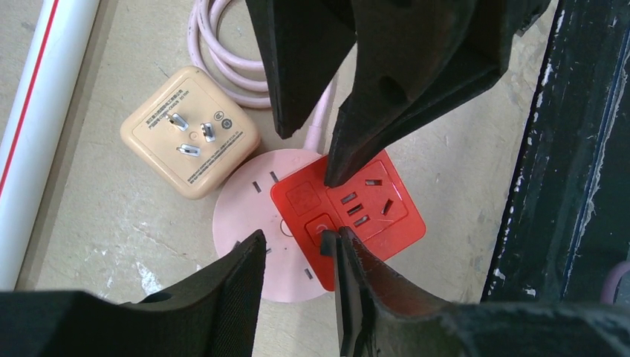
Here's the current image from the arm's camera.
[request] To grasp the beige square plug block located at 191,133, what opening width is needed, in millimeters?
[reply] Approximately 56mm.
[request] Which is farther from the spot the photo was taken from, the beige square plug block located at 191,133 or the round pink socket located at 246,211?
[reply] The round pink socket is farther.
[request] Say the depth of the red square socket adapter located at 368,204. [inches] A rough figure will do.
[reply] It's roughly 6in from the lens.
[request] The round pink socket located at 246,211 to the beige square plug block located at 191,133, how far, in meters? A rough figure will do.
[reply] About 0.06m.
